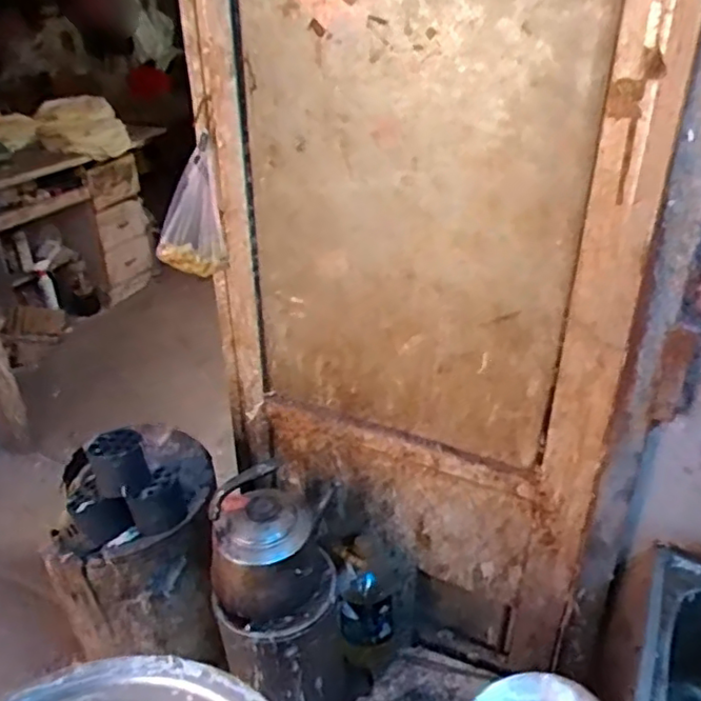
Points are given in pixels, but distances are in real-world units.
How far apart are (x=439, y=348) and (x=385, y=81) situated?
0.442 metres

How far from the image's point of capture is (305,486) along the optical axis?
1.446 m

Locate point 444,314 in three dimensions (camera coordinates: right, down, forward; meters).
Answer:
(0.159, -0.061, 1.096)

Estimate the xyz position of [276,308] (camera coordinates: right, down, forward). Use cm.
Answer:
(-14.5, -8.1, 127.4)

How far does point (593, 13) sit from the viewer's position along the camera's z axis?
2.643 feet

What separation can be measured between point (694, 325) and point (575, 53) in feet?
1.235

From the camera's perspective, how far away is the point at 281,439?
142.7 centimetres

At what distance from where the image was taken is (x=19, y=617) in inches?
62.81

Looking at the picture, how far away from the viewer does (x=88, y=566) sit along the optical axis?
1197 mm

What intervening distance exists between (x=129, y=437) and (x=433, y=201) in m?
0.689

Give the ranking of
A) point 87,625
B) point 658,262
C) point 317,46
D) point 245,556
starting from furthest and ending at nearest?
1. point 87,625
2. point 245,556
3. point 317,46
4. point 658,262

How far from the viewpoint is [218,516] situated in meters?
1.149

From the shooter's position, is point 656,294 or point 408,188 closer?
point 656,294

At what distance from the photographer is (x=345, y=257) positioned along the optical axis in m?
1.127

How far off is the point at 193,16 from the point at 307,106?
0.859 ft

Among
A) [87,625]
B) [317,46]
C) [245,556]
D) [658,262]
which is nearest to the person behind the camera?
[658,262]

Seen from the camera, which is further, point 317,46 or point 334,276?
point 334,276

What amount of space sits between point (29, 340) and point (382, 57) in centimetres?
217.7

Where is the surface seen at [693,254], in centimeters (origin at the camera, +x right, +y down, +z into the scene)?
(39.8, -11.2, 75.6)

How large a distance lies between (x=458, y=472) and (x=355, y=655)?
0.530m

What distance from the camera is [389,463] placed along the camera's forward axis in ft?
4.274

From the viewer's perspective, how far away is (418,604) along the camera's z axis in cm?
147.8
